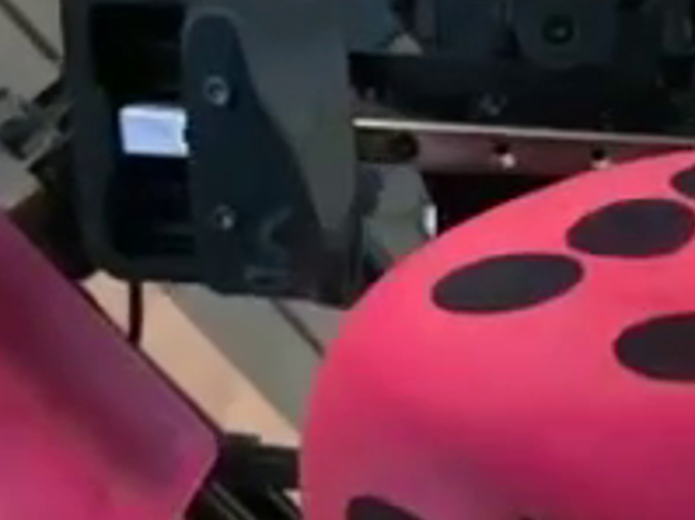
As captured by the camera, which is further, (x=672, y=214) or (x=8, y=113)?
(x=8, y=113)

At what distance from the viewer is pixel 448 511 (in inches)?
4.14

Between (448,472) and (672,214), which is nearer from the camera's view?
(448,472)

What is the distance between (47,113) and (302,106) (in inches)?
24.62

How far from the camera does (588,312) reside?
0.107 metres

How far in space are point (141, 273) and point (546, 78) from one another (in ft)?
0.301

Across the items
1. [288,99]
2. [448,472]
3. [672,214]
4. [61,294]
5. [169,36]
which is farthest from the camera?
[61,294]

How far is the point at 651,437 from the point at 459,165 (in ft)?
0.502

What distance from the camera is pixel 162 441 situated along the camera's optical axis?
700 mm

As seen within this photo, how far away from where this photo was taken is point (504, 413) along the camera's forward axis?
3.84 inches

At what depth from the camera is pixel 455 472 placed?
4.04 inches

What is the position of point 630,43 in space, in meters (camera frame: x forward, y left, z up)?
(0.241, -0.060, 0.047)

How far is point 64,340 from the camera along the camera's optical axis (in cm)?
69.7

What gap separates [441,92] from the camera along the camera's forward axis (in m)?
0.241

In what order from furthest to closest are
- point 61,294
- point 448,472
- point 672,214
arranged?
point 61,294
point 672,214
point 448,472

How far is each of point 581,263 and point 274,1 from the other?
11.7cm

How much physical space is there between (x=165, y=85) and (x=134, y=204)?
26 millimetres

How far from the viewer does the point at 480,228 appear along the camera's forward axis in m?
0.133

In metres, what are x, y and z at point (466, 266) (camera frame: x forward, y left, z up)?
(0.123, -0.013, -0.001)

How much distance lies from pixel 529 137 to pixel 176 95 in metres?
0.069

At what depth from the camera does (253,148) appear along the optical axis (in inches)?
8.46

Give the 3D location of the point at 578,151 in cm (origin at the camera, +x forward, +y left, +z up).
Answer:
(23.5, -4.8, 2.3)

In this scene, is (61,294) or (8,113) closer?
(61,294)
